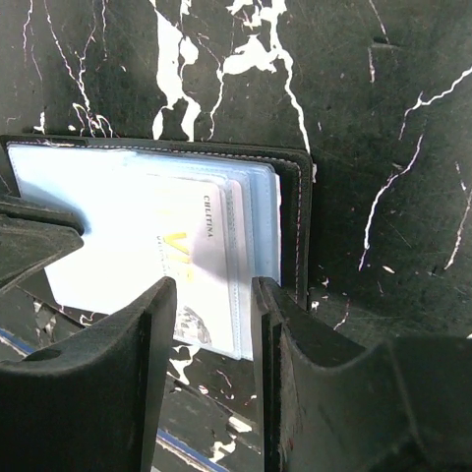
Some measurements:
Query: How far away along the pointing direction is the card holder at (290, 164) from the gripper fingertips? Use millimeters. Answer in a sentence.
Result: The fingertips would draw level with the card holder at (290, 164) after a forward move of 24 millimeters.
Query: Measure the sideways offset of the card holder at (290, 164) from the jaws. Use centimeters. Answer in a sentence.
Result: For the fingers to line up with the card holder at (290, 164), the hand should shift 2.8 centimeters right.
